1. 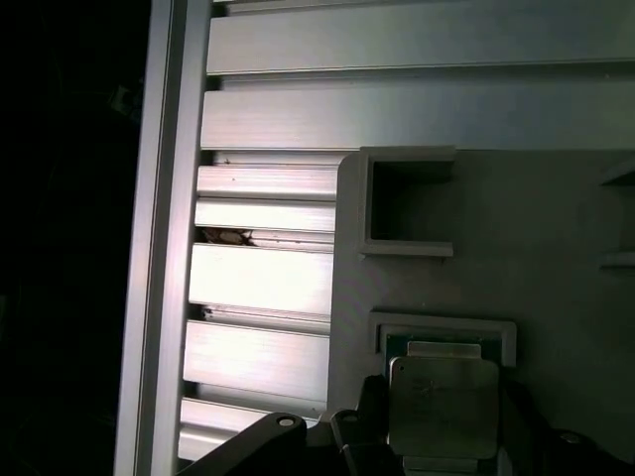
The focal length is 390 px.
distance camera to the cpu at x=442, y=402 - 14.4 centimeters.
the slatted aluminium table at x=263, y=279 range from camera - 16.6 centimeters.
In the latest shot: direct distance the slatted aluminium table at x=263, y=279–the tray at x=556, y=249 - 10.8 centimeters.
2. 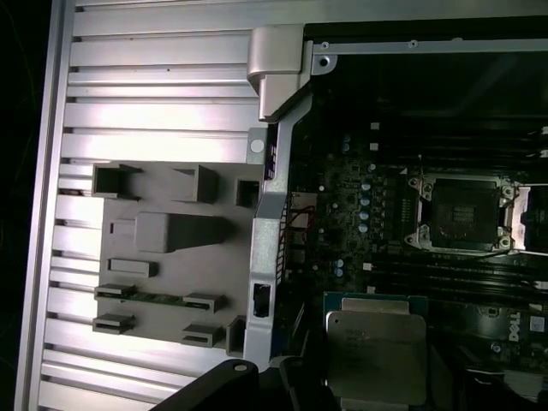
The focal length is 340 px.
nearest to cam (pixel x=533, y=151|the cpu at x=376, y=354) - The cpu at x=376, y=354.
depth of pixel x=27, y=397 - 36.4 centimeters.
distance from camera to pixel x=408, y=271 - 28.9 centimeters.
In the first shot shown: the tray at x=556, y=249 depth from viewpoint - 12.5 centimeters.
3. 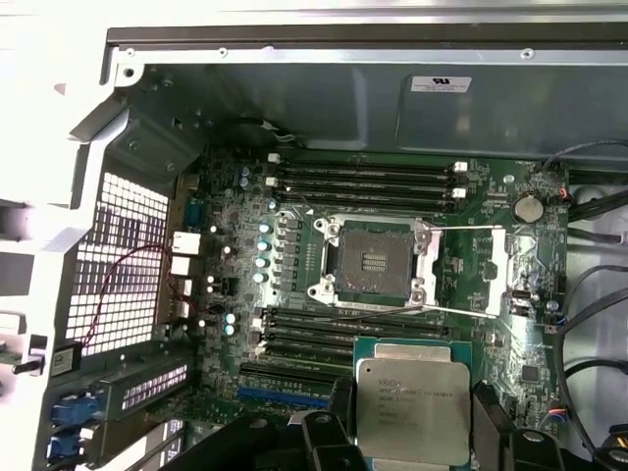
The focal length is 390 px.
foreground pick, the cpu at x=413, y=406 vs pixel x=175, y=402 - The cpu at x=413, y=406.
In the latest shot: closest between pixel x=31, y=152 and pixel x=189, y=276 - Pixel x=189, y=276.
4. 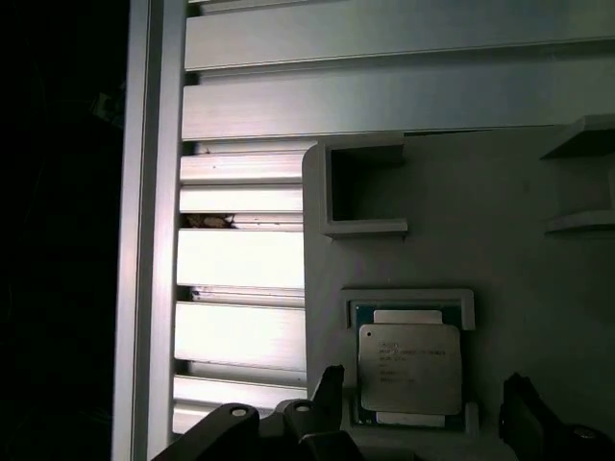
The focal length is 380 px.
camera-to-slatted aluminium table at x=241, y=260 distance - 19.7 centimeters.
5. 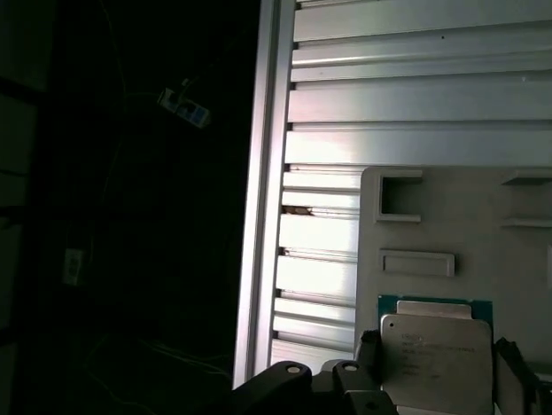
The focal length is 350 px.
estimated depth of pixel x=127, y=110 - 137.6 centimeters.
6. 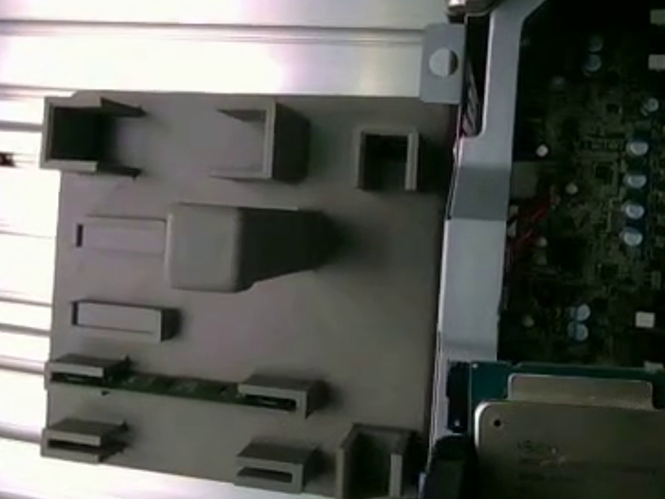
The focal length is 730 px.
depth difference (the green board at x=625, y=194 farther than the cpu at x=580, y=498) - 17.2 centimeters.
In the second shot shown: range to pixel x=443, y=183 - 28.6 centimeters.
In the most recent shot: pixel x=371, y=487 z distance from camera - 32.2 centimeters.
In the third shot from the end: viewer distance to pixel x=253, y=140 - 20.2 centimeters.
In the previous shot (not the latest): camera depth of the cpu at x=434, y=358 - 14.6 centimeters.
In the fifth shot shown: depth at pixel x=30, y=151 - 150.3 centimeters.
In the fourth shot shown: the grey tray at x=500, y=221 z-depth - 16.0 centimeters.
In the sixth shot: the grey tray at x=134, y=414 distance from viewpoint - 35.1 centimeters.
